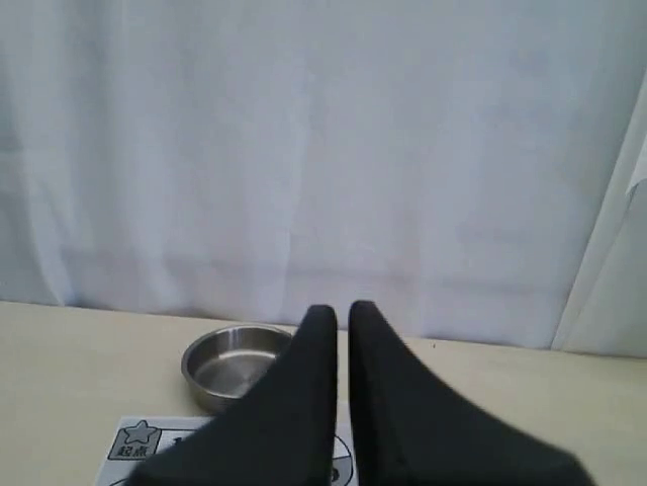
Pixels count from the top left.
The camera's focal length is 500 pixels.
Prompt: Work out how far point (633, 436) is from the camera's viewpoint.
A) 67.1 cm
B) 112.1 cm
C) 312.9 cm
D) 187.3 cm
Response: A

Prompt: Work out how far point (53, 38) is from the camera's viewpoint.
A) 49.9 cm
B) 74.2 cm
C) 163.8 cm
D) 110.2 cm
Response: B

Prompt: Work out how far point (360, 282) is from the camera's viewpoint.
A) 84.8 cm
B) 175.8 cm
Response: A

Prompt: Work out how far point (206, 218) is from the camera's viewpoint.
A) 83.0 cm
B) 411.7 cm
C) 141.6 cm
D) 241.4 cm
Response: A

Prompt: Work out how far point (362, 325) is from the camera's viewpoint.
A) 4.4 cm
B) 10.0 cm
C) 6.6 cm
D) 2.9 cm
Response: B

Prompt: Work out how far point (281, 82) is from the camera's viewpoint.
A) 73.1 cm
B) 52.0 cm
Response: A

